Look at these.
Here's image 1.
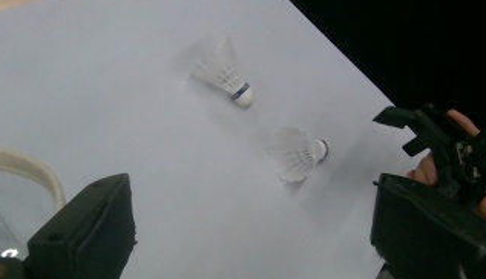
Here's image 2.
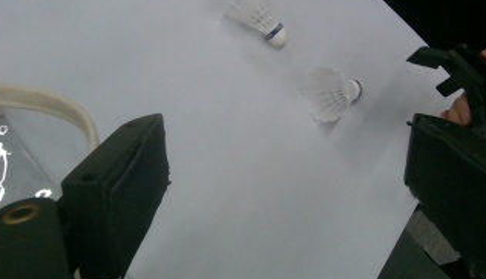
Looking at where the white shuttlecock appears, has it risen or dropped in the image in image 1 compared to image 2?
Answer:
dropped
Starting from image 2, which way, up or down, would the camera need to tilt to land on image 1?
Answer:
up
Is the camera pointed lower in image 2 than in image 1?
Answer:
yes
